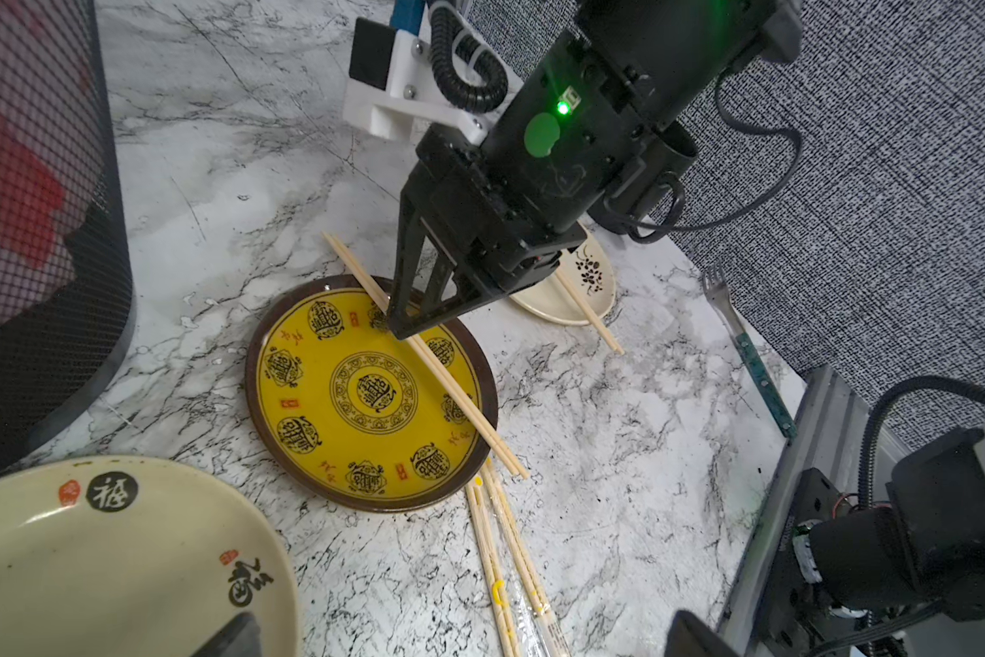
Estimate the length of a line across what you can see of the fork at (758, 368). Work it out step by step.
True span: about 19.6 cm
Edge pixels: (705, 270), (792, 430)
Apparent span = sqrt((792 - 705)^2 + (430 - 270)^2) = 182 px
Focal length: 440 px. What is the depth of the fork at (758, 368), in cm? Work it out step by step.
Depth = focal length * true span / apparent span = 440 * 19.6 / 182 = 47.4 cm
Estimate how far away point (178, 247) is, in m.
0.261
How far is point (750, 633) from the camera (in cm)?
29.9
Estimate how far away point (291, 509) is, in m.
0.220
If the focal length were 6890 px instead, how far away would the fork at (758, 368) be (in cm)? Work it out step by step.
Depth = focal length * true span / apparent span = 6890 * 19.6 / 182 = 742.0 cm
